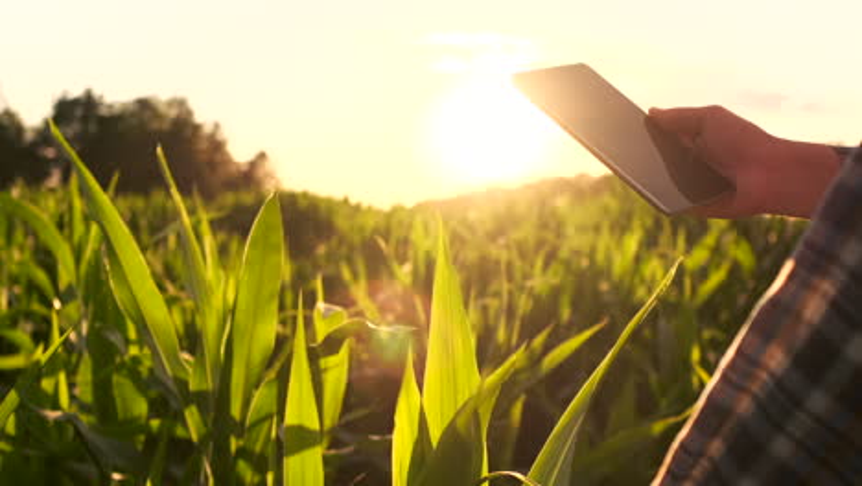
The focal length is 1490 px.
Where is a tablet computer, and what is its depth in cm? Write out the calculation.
Location: (623, 137)
Endpoints: (531, 70), (710, 201)
Span in pixels = √((710 - 531)² + (201 - 70)²) = 222 px
Physical span ≈ 21.5 cm
Distance from the camera = focal length · physical span / span in pixels = 1490 · 21.5 / 222 = 144.3 cm
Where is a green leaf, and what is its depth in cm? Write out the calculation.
Location: (131, 267)
Endpoints: (52, 122), (185, 376)
Span in pixels = √((185 - 52)² + (376 - 122)²) = 287 px
Physical span ≈ 27.7 cm
Distance from the camera = focal length · physical span / span in pixels = 1490 · 27.7 / 287 = 143.8 cm
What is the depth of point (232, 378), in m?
1.438
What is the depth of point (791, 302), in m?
0.880
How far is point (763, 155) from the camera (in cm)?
146.7
